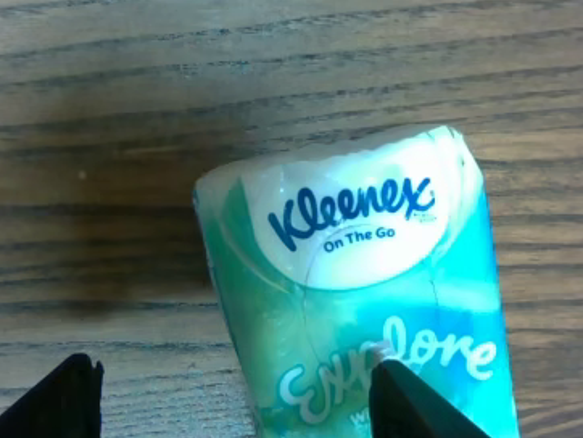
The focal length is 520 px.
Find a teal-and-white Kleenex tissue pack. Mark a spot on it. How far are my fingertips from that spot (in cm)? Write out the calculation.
Where the fingertips would meet: at (248, 385), depth ≈ 9.5 cm
Teal-and-white Kleenex tissue pack: at (345, 226), depth ≈ 8.8 cm
Forward = object depth - fingertip depth = 8.8 - 9.5 = -0.7 cm
Right of the fingertips ≈ 1.6 cm
Down from the fingertips ≈ -2.9 cm
Total distance = √(forward² + right² + down²) = √((-0.7)² + 1.6² + (-2.9)²) = 3.4 cm
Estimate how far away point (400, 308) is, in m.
0.091
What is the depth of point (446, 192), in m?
0.092
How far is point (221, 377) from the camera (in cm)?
12.2
